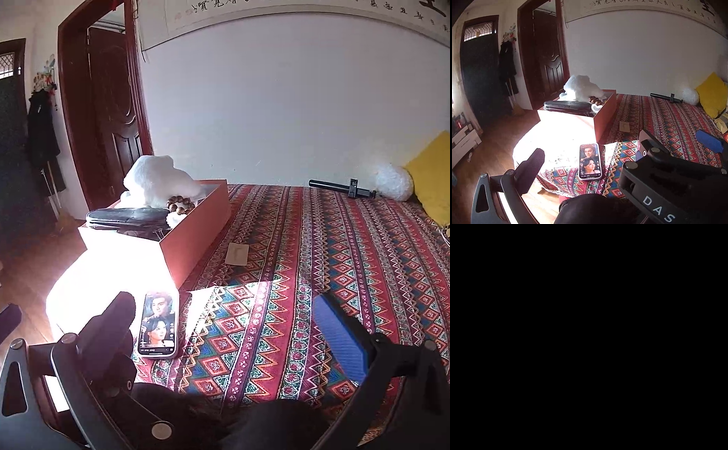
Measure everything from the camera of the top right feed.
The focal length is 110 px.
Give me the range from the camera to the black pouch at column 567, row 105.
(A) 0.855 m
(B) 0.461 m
(B) 0.461 m
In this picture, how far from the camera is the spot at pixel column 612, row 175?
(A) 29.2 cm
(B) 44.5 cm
(A) 29.2 cm
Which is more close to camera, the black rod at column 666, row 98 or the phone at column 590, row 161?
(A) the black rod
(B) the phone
(B) the phone
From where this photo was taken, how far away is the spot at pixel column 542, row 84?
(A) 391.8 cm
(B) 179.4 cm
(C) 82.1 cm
(B) 179.4 cm
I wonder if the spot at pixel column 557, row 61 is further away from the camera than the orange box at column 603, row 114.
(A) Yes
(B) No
(A) Yes
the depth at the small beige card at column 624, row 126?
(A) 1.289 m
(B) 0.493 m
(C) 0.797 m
(B) 0.493 m
